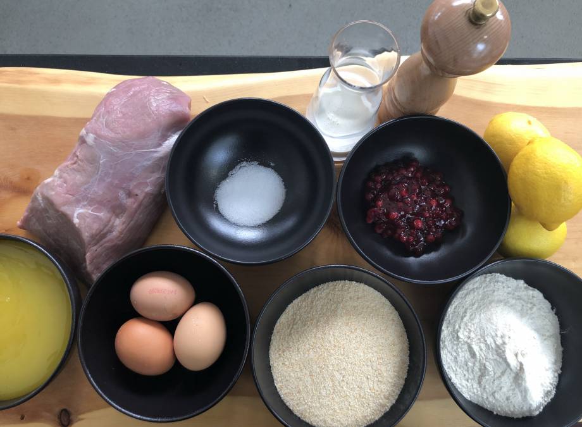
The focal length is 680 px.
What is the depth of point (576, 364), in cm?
56.1
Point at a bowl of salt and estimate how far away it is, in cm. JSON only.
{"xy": [250, 181], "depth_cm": 58.9}
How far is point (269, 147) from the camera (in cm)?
59.6
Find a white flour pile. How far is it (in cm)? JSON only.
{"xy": [502, 346], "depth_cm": 53.6}
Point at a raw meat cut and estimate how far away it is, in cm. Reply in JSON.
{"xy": [111, 178], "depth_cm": 55.6}
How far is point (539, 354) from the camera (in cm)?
55.3
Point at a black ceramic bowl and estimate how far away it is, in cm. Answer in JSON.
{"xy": [178, 379], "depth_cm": 55.8}
